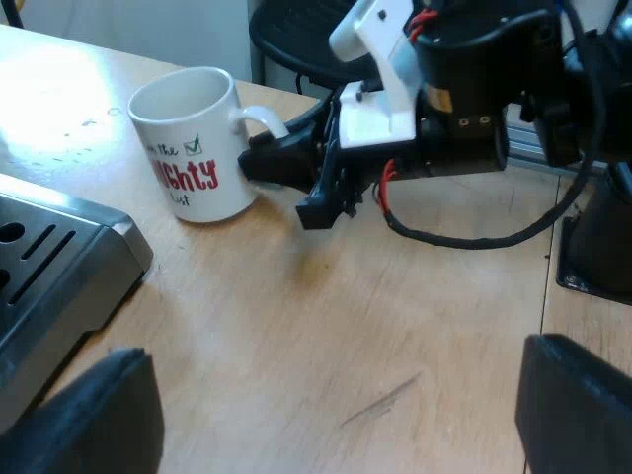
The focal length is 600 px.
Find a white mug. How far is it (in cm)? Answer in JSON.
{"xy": [188, 148], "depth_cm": 42.8}
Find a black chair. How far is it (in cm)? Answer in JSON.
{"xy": [296, 39], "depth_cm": 113.1}
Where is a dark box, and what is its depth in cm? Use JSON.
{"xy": [602, 247], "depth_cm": 43.7}
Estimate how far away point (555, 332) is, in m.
0.44
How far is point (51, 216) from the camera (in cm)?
41.7
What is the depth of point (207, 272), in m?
0.47
